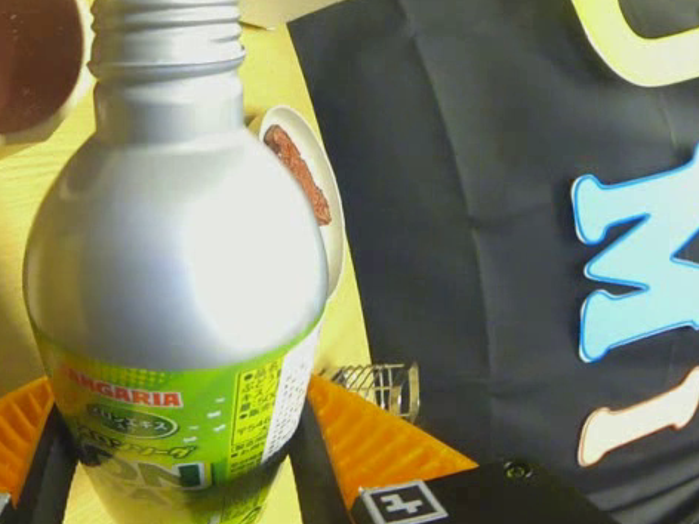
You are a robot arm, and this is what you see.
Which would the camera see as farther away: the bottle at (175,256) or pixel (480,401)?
pixel (480,401)

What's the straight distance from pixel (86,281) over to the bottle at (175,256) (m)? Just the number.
0.016

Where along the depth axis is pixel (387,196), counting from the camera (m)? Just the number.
0.720

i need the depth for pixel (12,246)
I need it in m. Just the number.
0.204

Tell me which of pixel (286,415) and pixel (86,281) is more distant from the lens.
pixel (286,415)

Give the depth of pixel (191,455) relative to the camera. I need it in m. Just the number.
0.097

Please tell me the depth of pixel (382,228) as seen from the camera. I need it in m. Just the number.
0.733

